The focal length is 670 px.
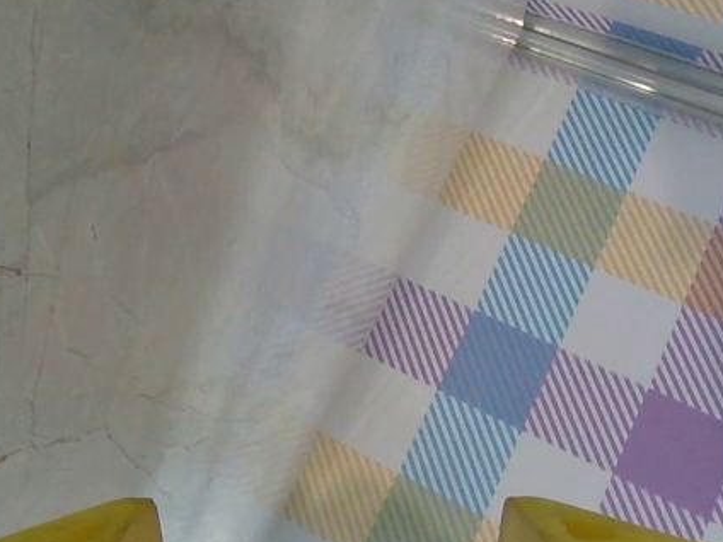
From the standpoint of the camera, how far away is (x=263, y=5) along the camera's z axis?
18.8 centimetres

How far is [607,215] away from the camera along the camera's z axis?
687mm

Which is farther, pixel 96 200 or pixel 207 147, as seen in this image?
pixel 207 147

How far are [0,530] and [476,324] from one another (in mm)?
541

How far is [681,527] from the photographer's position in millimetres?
608

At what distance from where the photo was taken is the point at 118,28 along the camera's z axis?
0.14 m

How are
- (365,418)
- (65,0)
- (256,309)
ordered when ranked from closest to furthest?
(65,0)
(256,309)
(365,418)

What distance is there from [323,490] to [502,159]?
15.04 inches

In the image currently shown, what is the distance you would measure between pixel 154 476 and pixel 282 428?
0.603 ft

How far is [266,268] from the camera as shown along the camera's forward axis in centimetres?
28.3

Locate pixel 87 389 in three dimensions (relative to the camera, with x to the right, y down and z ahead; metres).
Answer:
(-0.078, 0.034, 0.185)

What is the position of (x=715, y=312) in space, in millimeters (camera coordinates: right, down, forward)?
(336, 40, 653)

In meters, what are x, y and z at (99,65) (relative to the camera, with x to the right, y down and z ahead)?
(-0.054, -0.042, 0.135)

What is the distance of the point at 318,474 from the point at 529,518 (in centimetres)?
59.0

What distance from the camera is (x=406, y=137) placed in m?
0.42

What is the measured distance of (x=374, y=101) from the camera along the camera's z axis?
0.32 m

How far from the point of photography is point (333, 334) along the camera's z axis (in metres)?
0.47

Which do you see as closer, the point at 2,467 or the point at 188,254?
the point at 2,467

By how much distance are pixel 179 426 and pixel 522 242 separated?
0.49 metres

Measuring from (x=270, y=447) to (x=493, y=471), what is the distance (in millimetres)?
283

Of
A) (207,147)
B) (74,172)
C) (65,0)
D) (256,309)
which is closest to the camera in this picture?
(65,0)

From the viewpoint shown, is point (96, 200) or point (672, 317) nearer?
point (96, 200)

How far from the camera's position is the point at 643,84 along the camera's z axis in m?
0.70
